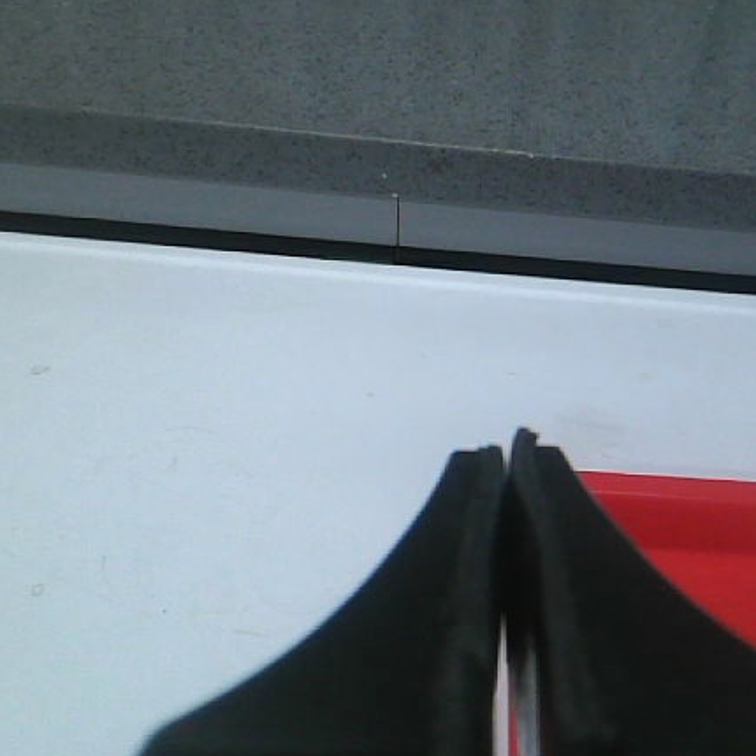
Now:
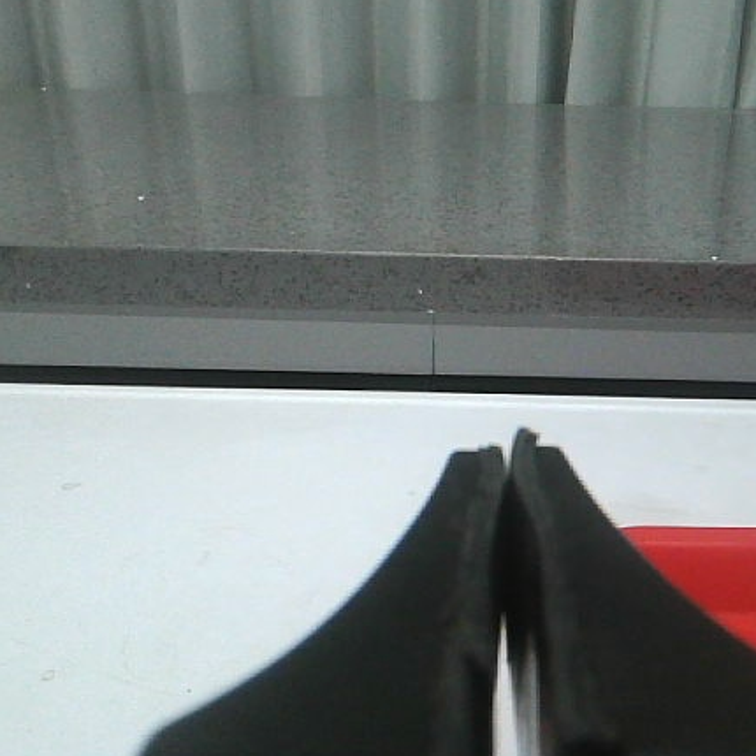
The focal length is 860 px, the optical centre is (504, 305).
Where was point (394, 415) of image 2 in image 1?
[356, 296]
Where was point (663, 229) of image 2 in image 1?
[643, 109]
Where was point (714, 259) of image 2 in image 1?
[690, 164]
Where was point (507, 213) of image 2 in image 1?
[481, 72]
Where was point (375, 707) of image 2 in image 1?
on the gripper
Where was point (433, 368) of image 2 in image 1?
[395, 240]
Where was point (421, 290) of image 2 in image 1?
[385, 175]
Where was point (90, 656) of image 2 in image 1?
[73, 571]
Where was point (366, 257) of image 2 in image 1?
[328, 139]
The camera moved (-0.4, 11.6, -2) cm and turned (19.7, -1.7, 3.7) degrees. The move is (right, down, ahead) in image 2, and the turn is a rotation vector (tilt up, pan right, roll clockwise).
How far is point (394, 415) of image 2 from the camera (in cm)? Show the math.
Same point in image 1: (356, 296)
Lens distortion: small
Without the rotation = (356, 296) rotated by (-19.7, 1.7, -3.7) degrees = (384, 612)
Disparity in y = 612 - 415 = 197 px
Pixels from centre = 612 - 305 = 307 px
Depth = (focal length · move down - pixels from centre · move ahead) / disparity = (860 · 11.6 - 307 · (-2)) / 197 = (9976 - (-614)) / 197 = 10590 / 197 = 53.8 cm
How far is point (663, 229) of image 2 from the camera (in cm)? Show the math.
Same point in image 1: (643, 109)
Lens distortion: small
Without the rotation = (643, 109) rotated by (-19.7, 1.7, -3.7) degrees = (663, 399)
Disparity in y = 399 - 229 = 170 px
Pixels from centre = 399 - 305 = 94 px
Depth = (focal length · move down - pixels from centre · move ahead) / disparity = (860 · 11.6 - 94 · (-2)) / 170 = (9976 - (-188)) / 170 = 10164 / 170 = 59.8 cm
